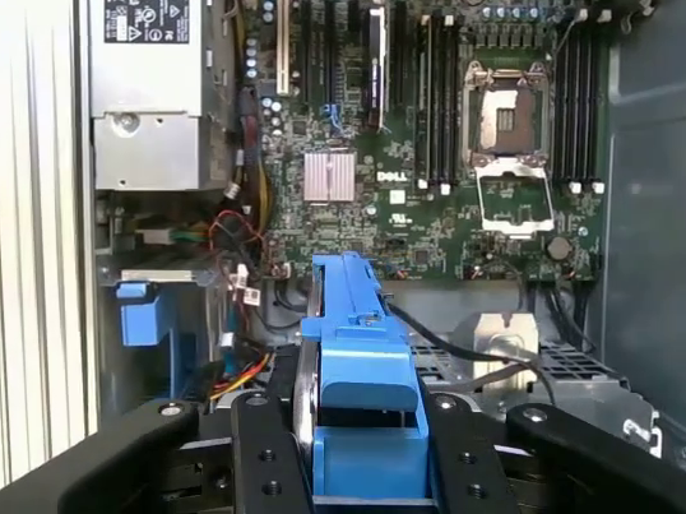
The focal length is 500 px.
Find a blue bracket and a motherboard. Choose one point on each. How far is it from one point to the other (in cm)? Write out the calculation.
Blue bracket: at (366, 356), depth ≈ 9.9 cm
Motherboard: at (427, 82), depth ≈ 43.5 cm
Offset across the image ≈ 17.1 cm
Depth offset = 43.5 - 9.9 = 33.6 cm
Distance = √(offset across the image² + depth offset²) = √(17.1² + 33.6²) = 37.7 cm
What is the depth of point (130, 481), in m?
0.087
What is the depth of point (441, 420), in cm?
9.5
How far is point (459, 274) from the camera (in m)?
0.453
